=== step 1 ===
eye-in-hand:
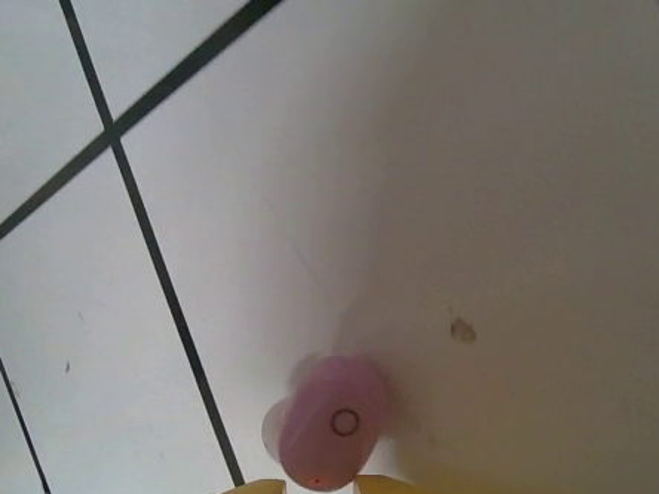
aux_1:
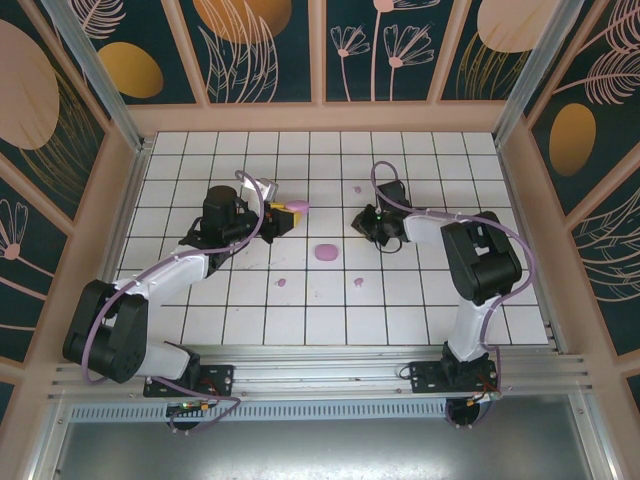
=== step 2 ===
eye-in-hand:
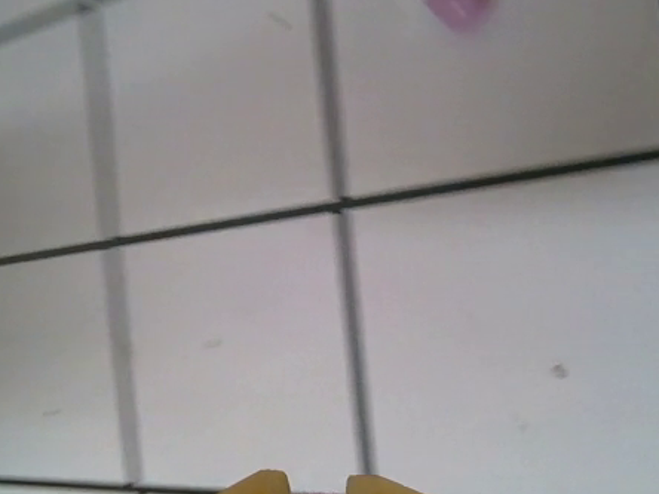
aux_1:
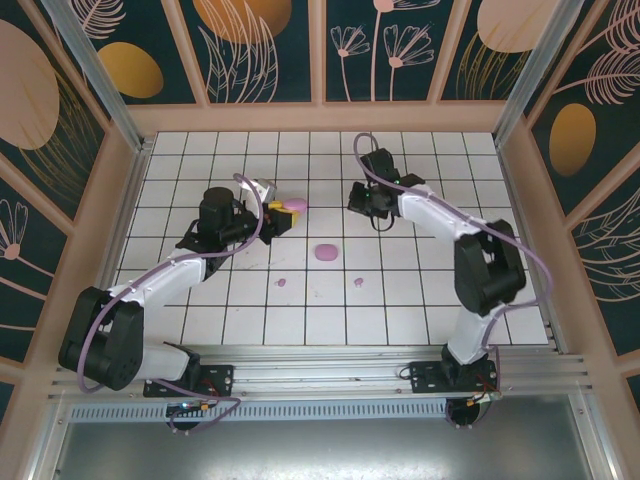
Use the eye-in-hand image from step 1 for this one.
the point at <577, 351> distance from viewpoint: 0.076 m.
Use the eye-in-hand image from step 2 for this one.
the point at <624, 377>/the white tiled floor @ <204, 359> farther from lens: The white tiled floor @ <204, 359>.
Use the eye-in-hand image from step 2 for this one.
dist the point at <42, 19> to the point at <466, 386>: 0.229 m.
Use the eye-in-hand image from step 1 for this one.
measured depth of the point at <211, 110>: 0.107 m.
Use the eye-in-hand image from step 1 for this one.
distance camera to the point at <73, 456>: 0.166 m.
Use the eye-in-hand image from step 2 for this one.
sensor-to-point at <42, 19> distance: 0.253 m.
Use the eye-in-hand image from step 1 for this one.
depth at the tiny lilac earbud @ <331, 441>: 0.089 m.
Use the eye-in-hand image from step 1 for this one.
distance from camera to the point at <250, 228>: 0.106 m.
